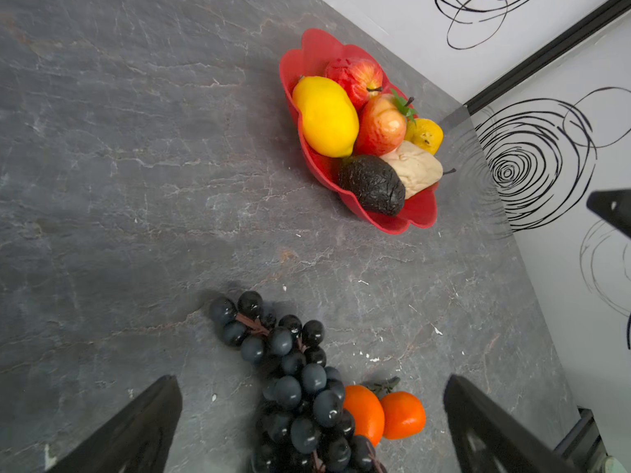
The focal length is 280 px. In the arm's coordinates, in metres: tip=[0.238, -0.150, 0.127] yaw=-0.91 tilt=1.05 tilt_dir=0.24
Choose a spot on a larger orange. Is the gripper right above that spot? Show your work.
Larger orange: pixel (361, 401)
Spot straight below the gripper: (202, 382)
Gap right in the image: about 0.112 m
Gap up in the image: about -0.015 m
Image right, in the arm's axes = (cos(yaw), sin(yaw)) = (cos(-0.91), sin(-0.91)) = (0.614, -0.790)
Image up, in the arm's axes = (-sin(yaw), cos(yaw)) = (0.790, 0.614)
Move = gap right * image right + gap up * image up = 0.112 * (0.614, -0.790) + (-0.015) * (0.790, 0.614) = (0.057, -0.098) m
Target = tip + move = (0.238, -0.150) + (0.057, -0.098) = (0.295, -0.248) m
Length of the move = sqrt(0.057^2 + (-0.098)^2) = 0.113 m
Lined up (within 0.02 m)? 0.113 >= 0.02, so no
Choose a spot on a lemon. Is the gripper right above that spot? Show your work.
Lemon: pixel (330, 121)
Spot straight below the gripper: (202, 382)
Gap right in the image: about 0.077 m
Gap up in the image: about 0.220 m
Image right, in the arm's axes = (cos(yaw), sin(yaw)) = (cos(-0.91), sin(-0.91)) = (0.614, -0.790)
Image up, in the arm's axes = (-sin(yaw), cos(yaw)) = (0.790, 0.614)
Move = gap right * image right + gap up * image up = 0.077 * (0.614, -0.790) + 0.220 * (0.790, 0.614) = (0.221, 0.074) m
Target = tip + move = (0.238, -0.150) + (0.221, 0.074) = (0.459, -0.076) m
Length of the move = sqrt(0.221^2 + 0.074^2) = 0.233 m
Lined up (within 0.02 m)? 0.233 >= 0.02, so no
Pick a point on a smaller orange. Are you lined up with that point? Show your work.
Smaller orange: pixel (404, 413)
Spot straight below the gripper: (202, 382)
Gap right in the image: about 0.161 m
Gap up in the image: about -0.026 m
Image right, in the arm's axes = (cos(yaw), sin(yaw)) = (cos(-0.91), sin(-0.91)) = (0.614, -0.790)
Image up, in the arm's axes = (-sin(yaw), cos(yaw)) = (0.790, 0.614)
Move = gap right * image right + gap up * image up = 0.161 * (0.614, -0.790) + (-0.026) * (0.790, 0.614) = (0.078, -0.143) m
Target = tip + move = (0.238, -0.150) + (0.078, -0.143) = (0.316, -0.293) m
Length of the move = sqrt(0.078^2 + (-0.143)^2) = 0.163 m
Lined up (within 0.02 m)? 0.163 >= 0.02, so no
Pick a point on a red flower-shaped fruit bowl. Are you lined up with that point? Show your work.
Red flower-shaped fruit bowl: pixel (303, 62)
Spot straight below the gripper: (202, 382)
Gap right in the image: about 0.047 m
Gap up in the image: about 0.289 m
Image right, in the arm's axes = (cos(yaw), sin(yaw)) = (cos(-0.91), sin(-0.91)) = (0.614, -0.790)
Image up, in the arm's axes = (-sin(yaw), cos(yaw)) = (0.790, 0.614)
Move = gap right * image right + gap up * image up = 0.047 * (0.614, -0.790) + 0.289 * (0.790, 0.614) = (0.257, 0.140) m
Target = tip + move = (0.238, -0.150) + (0.257, 0.140) = (0.495, -0.010) m
Length of the move = sqrt(0.257^2 + 0.140^2) = 0.293 m
Lined up (within 0.02 m)? 0.293 >= 0.02, so no
